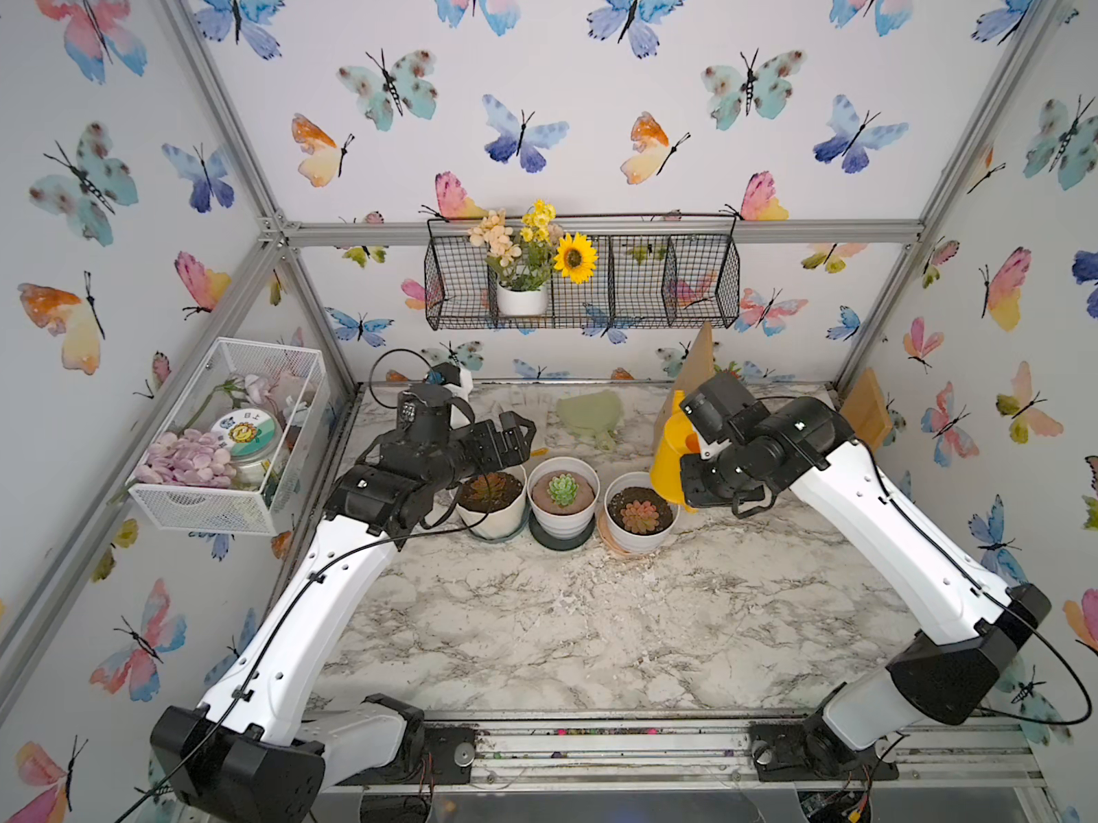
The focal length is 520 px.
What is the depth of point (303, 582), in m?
0.443
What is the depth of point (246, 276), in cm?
85.7
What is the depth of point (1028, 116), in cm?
75.4
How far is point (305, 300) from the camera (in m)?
1.042
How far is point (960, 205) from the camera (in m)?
0.895
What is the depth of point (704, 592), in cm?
91.6
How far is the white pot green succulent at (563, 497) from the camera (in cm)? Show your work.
Edges: (563, 455), (563, 539)
True size ≈ 15.2 cm
Size in pixels = 539 - 455 = 84 px
Depth = focal length · true size / size in pixels = 520 · 15.2 / 84 = 94.1 cm
